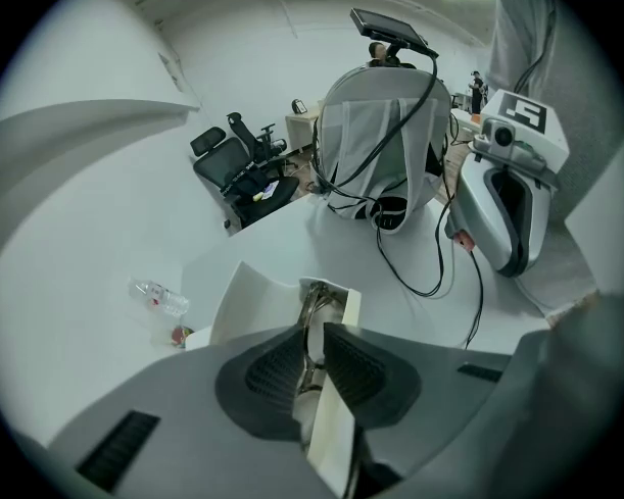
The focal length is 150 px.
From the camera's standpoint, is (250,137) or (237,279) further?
(250,137)

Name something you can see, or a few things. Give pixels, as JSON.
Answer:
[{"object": "glasses", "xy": [313, 311]}]

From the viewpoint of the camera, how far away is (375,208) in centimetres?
42.4

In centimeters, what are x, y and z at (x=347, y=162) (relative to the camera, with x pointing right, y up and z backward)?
(7.4, 17.9, -28.7)

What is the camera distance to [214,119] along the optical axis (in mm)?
1684

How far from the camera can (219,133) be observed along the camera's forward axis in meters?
1.13

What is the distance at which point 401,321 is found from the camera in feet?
0.97

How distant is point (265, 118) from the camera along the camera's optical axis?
198.6 centimetres

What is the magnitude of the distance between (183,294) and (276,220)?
0.49m

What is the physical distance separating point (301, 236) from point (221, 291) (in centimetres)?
32.9

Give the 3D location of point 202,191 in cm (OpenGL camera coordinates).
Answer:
(-96.6, 51.1, -114.3)

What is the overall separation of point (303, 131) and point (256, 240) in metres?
2.66

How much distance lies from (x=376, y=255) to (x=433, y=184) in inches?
9.88

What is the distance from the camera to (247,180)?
48.62 inches

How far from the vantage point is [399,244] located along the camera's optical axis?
1.288ft

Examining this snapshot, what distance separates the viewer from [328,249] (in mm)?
446
